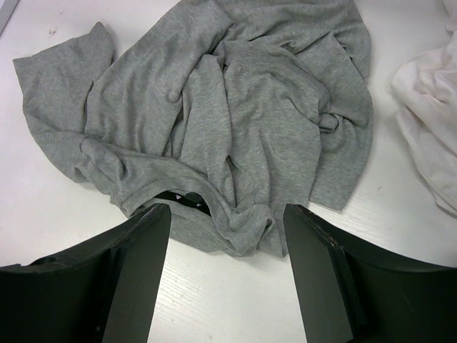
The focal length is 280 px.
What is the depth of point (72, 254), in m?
0.08
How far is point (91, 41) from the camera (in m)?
0.45
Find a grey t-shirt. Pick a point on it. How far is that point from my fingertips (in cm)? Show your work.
Where the fingertips would meet: pixel (226, 209), depth ~ 14.9 cm
Grey t-shirt: pixel (237, 105), depth ~ 35.2 cm
Forward = object depth - fingertip depth = 35.2 - 14.9 = 20.3 cm
Right of the fingertips ~ 1.4 cm
Down from the fingertips ~ -10.2 cm
Total distance = sqrt(forward**2 + right**2 + down**2) = sqrt(20.3**2 + 1.4**2 + (-10.2)**2) = 22.8 cm
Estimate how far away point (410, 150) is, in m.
0.33
